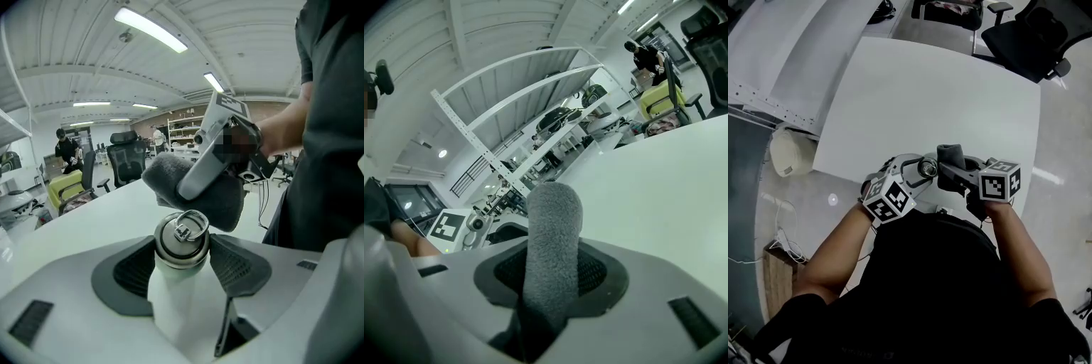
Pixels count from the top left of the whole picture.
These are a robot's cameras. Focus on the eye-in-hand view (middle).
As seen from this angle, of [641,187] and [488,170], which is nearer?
[641,187]

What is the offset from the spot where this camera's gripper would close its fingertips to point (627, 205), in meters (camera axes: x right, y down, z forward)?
(0.199, 0.002, 0.112)

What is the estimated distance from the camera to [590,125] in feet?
3.903

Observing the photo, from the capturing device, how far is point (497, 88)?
89.3 centimetres

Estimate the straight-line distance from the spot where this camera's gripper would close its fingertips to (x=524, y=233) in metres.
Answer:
0.080

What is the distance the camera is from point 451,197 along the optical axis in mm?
5288

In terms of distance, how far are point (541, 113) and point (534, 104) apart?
1.057 feet

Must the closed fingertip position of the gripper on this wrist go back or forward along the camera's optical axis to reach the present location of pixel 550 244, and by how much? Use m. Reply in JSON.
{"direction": "back", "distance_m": 0.045}

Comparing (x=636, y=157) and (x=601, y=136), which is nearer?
(x=636, y=157)

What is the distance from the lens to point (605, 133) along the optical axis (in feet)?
3.576

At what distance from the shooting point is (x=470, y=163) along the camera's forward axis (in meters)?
5.534

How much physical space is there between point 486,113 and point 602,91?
155.6 centimetres

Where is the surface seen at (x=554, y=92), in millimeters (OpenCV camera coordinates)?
(90, -1012, 1013)

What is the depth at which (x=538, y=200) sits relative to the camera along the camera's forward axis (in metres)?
0.082

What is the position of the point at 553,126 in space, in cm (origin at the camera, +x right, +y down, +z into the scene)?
(6.0, -51.6, 94.2)

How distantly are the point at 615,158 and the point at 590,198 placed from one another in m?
0.226

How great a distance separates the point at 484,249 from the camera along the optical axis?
66mm

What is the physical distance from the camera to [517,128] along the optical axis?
1.197 m

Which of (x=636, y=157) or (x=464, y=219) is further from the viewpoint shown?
(x=636, y=157)

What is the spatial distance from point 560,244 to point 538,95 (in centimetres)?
122.5

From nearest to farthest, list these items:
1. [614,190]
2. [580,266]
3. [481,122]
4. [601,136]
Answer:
[580,266] → [614,190] → [481,122] → [601,136]

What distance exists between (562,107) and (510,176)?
32.34 inches

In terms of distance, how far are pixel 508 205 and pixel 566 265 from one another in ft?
11.557

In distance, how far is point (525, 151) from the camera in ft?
22.126

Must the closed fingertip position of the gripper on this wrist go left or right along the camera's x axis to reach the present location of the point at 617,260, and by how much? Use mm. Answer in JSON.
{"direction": "right", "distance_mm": 51}

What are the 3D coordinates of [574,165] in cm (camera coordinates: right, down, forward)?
(34.1, -19.6, 127.3)

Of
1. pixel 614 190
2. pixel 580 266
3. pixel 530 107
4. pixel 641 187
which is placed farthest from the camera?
pixel 530 107
